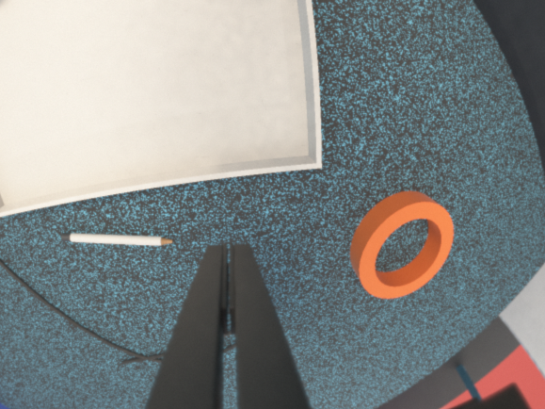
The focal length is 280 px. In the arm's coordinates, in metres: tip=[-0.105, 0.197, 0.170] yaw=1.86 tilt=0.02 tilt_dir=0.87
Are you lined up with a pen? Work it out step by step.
Pen: pixel (116, 238)
Going straight down, the gripper lands at: (228, 176)
Error right in the image ≈ -0.099 m
Error up in the image ≈ -0.055 m
Image right, in the arm's axes = (cos(yaw), sin(yaw)) = (cos(1.86), sin(1.86)) = (-0.285, 0.958)
Image up, in the arm's axes = (-sin(yaw), cos(yaw)) = (-0.958, -0.285)
Move = error right × image right + error up × image up = -0.099 × (-0.285, 0.958) + (-0.055) × (-0.958, -0.285) = (0.081, -0.079) m
Target = tip + move = (-0.105, 0.197) + (0.081, -0.079) = (-0.024, 0.118) m
Length of the move = √(0.081² + (-0.079)²) = 0.113 m
Lined up (within 0.02 m)? 0.113 ≥ 0.02, so no
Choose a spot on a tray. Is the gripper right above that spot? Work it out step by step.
Tray: pixel (131, 94)
Going straight down, the gripper lands at: (228, 176)
Error right in the image ≈ -0.067 m
Error up in the image ≈ 0.060 m
Image right, in the arm's axes = (cos(yaw), sin(yaw)) = (cos(1.86), sin(1.86)) = (-0.285, 0.958)
Image up, in the arm's axes = (-sin(yaw), cos(yaw)) = (-0.958, -0.285)
Move = error right × image right + error up × image up = -0.067 × (-0.285, 0.958) + 0.060 × (-0.958, -0.285) = (-0.038, -0.081) m
Target = tip + move = (-0.105, 0.197) + (-0.038, -0.081) = (-0.143, 0.116) m
Length of the move = √((-0.038)² + (-0.081)²) = 0.089 m
Lined up (within 0.02 m)? 0.089 ≥ 0.02, so no
